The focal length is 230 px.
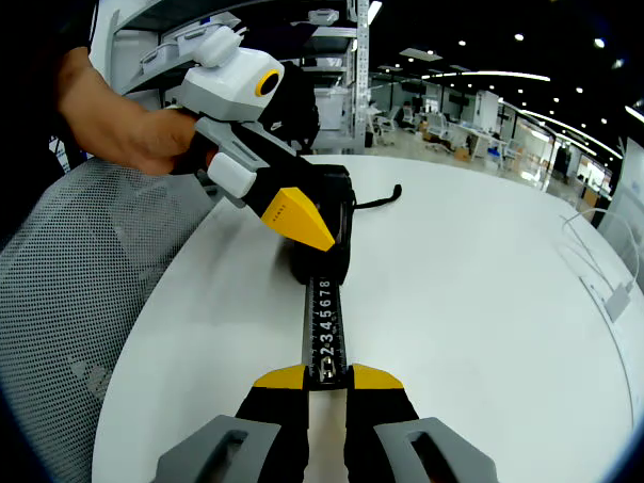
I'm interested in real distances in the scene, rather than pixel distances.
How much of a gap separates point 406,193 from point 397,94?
5733 mm

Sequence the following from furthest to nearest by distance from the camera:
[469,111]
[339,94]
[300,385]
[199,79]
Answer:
[469,111] → [339,94] → [199,79] → [300,385]

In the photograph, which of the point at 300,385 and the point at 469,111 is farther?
the point at 469,111

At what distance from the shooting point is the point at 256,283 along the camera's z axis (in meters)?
0.19

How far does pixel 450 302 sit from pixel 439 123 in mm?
4695

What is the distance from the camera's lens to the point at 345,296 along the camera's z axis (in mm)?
176

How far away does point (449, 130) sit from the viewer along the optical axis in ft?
11.35

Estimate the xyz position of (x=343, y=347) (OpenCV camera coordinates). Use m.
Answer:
(0.013, 0.064, 0.127)

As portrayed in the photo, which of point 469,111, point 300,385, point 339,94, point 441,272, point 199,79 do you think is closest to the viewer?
point 300,385

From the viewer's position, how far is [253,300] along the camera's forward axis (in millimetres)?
174

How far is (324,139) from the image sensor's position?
109.9 cm

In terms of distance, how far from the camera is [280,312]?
16.4 cm

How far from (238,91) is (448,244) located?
0.825 ft

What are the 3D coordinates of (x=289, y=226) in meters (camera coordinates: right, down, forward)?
(-0.022, -0.010, 0.150)

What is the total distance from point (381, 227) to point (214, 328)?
201 mm

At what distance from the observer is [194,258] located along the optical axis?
217mm

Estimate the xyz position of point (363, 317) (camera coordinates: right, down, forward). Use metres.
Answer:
(0.030, 0.056, 0.160)

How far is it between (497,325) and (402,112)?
5715 millimetres

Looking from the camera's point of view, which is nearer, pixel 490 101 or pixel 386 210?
pixel 386 210

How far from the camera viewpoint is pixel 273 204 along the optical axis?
0.477ft

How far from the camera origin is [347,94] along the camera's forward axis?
1.12 meters
